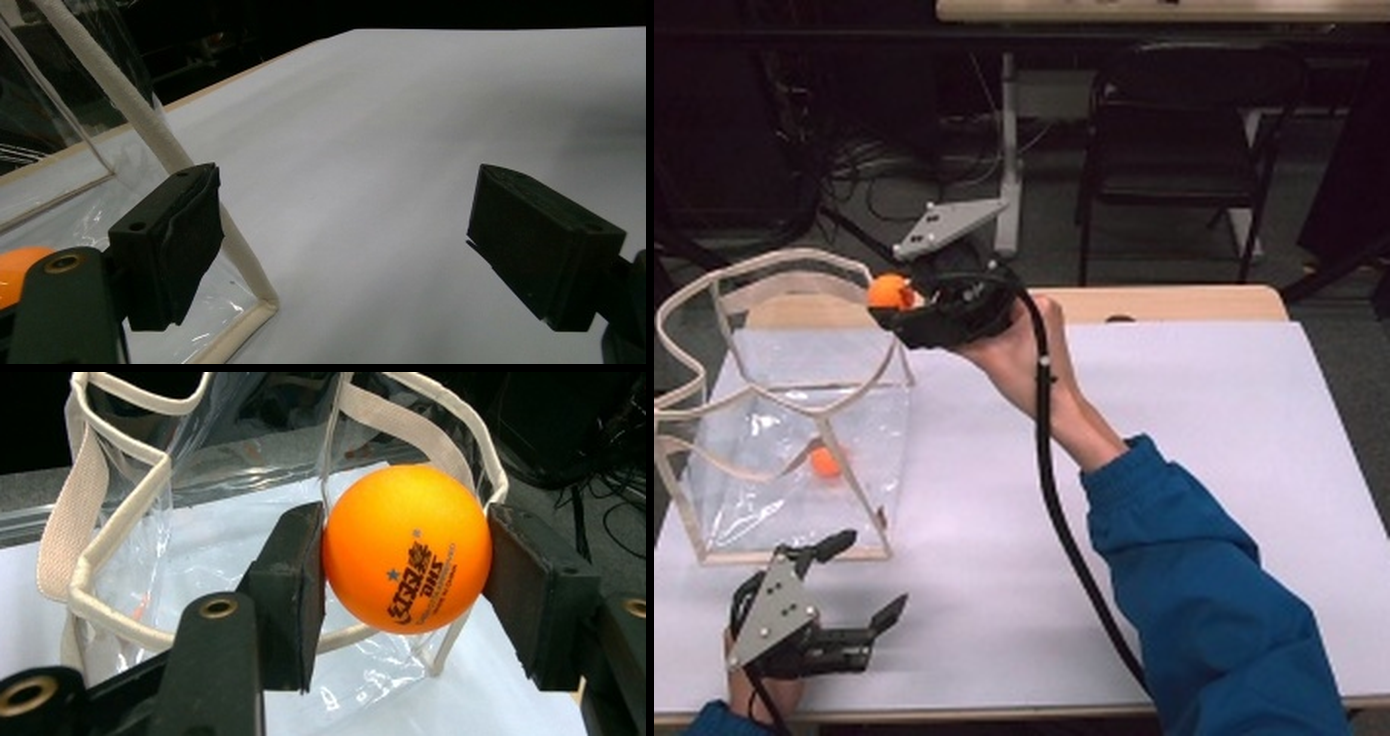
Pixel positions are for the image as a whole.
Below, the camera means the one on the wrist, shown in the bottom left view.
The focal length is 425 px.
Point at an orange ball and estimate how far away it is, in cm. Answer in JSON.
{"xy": [407, 548], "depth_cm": 8.0}
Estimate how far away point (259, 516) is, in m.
0.45
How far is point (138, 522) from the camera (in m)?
0.19
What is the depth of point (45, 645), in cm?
32.6
